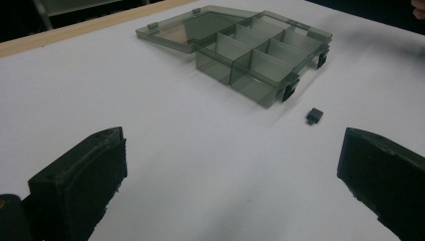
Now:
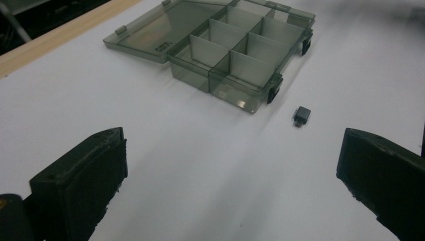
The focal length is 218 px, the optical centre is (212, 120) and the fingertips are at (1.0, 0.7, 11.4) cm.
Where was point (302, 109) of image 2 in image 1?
[315, 110]
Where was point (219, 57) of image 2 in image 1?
[242, 53]
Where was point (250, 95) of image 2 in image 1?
[269, 85]
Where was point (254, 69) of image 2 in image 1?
[272, 69]
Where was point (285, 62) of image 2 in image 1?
[303, 65]
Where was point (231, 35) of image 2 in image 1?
[253, 40]
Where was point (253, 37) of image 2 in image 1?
[274, 43]
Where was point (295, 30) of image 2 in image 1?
[313, 43]
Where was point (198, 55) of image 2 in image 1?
[222, 52]
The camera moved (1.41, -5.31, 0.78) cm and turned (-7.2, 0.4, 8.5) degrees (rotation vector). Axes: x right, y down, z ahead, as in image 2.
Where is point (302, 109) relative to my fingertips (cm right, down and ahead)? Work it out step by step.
Same point in image 1: (315, 110)
Lens distortion: small
Corrected for the turn = (315, 110) rotated by (7.2, -0.4, -8.5) degrees = (310, 67)
Disparity in y = 67 - 109 = -42 px
Pixels from centre = 67 - 120 = -53 px
Depth = (focal length · move down - pixels from centre · move ahead) / disparity = (218 · (-5.31) - (-53) · 0.78) / (-42) = (-1157.58 - (-41.34)) / (-42) = -1116.24 / (-42) = 26.6 cm
Right of the camera = (x - centre x) · depth / focal length = (302 - 212) · 26.6 / 218 = 11.0 cm
Down from the camera = (y - centre y) · depth / focal length = (109 - 120) · 26.6 / 218 = -1.3 cm
Offset = (right, down, depth) - fingertips = (11.0, -1.3, 26.6) - (1.0, 0.7, 11.4) = (10.0, -2.0, 15.2) cm
Between the fingers? no
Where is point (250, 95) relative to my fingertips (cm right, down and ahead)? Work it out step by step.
Same point in image 1: (269, 85)
Lens distortion: small
Corrected for the turn = (269, 85) rotated by (7.2, -0.4, -8.5) degrees = (261, 48)
Disparity in y = 48 - 95 = -47 px
Pixels from centre = 48 - 120 = -72 px
Depth = (focal length · move down - pixels from centre · move ahead) / disparity = (218 · (-5.31) - (-72) · 0.78) / (-47) = (-1157.58 - (-56.16)) / (-47) = -1101.42 / (-47) = 23.4 cm
Right of the camera = (x - centre x) · depth / focal length = (250 - 212) · 23.4 / 218 = 4.1 cm
Down from the camera = (y - centre y) · depth / focal length = (95 - 120) · 23.4 / 218 = -2.7 cm
Offset = (right, down, depth) - fingertips = (4.1, -2.7, 23.4) - (1.0, 0.7, 11.4) = (3.1, -3.4, 12.0) cm
Between the fingers? no
